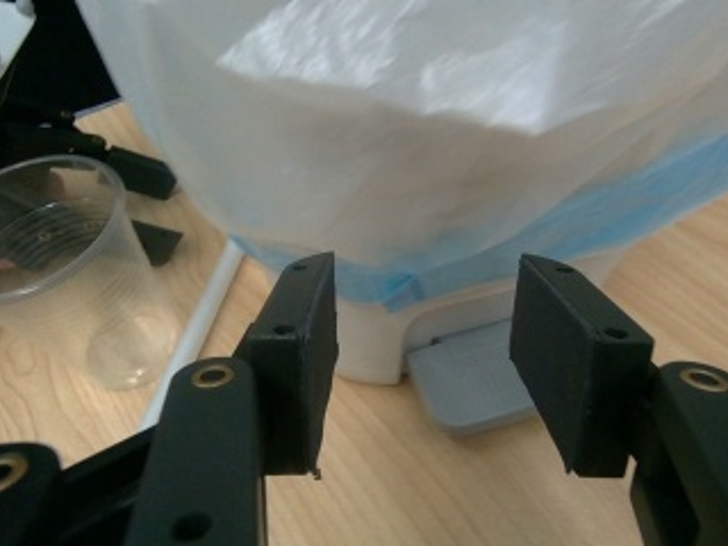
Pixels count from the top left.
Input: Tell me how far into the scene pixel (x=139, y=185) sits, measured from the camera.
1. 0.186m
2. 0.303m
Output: 2
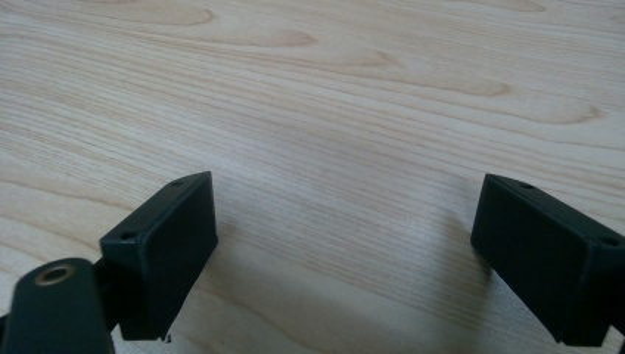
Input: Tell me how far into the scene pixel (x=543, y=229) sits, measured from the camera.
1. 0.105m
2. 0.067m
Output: 2
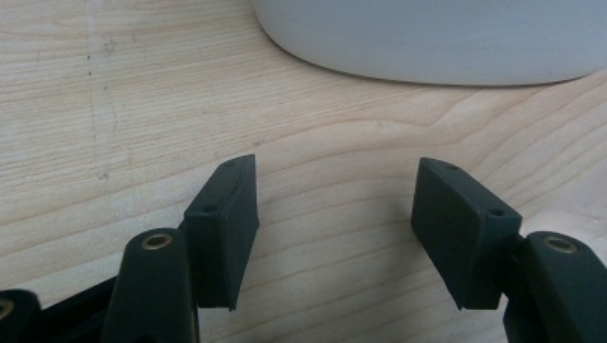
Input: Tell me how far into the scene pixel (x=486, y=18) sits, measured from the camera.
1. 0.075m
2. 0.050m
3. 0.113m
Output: 3
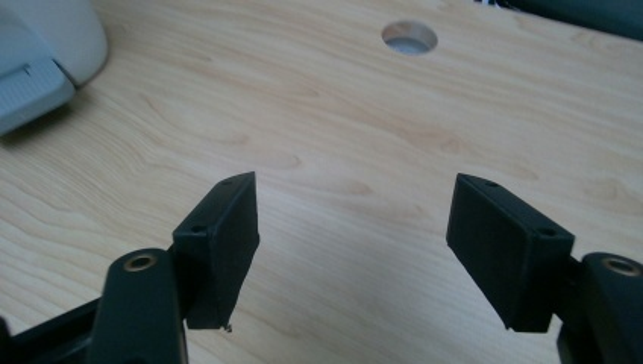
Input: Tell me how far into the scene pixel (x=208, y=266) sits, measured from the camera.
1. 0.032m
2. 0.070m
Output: 2
